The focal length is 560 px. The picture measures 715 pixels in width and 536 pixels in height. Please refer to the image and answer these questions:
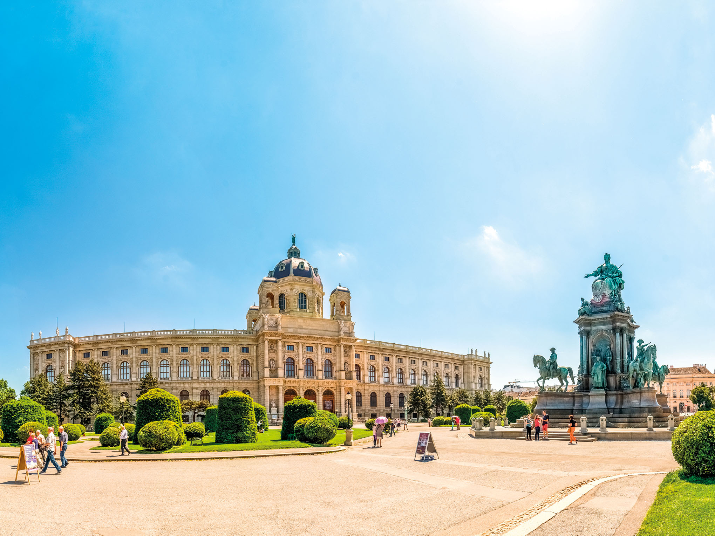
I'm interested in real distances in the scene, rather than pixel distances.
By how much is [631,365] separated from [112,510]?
118 feet

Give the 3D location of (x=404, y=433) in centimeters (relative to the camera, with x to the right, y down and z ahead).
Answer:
(424, 1487, 5022)

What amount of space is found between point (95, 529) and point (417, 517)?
655 centimetres

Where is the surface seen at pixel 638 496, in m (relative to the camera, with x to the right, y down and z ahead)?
(6.62, 5.40, 13.17)

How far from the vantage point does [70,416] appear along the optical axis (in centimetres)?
7019

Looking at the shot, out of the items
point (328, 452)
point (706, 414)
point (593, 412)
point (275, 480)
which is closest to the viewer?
point (706, 414)

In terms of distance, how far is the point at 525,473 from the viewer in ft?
60.4

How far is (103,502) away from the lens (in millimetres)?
14078

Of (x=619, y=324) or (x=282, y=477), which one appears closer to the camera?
(x=282, y=477)

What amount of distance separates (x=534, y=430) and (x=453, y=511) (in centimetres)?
2425

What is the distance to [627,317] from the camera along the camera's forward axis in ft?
135

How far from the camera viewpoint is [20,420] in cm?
3225

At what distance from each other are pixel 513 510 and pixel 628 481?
16.6 feet

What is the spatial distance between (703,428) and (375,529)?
7934 millimetres

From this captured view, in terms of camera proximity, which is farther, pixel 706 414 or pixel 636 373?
pixel 636 373

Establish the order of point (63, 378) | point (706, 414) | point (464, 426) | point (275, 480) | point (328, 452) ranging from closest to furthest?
point (706, 414) < point (275, 480) < point (328, 452) < point (464, 426) < point (63, 378)

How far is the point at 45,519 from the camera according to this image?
11.8 m

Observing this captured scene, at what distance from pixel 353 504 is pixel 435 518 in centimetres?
249

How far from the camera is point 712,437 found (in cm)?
1252

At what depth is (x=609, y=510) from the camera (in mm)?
11867

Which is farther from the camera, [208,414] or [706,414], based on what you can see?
[208,414]

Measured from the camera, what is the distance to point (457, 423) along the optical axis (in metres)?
49.3

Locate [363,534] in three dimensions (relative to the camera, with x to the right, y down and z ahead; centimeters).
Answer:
(13, 517, 1084)
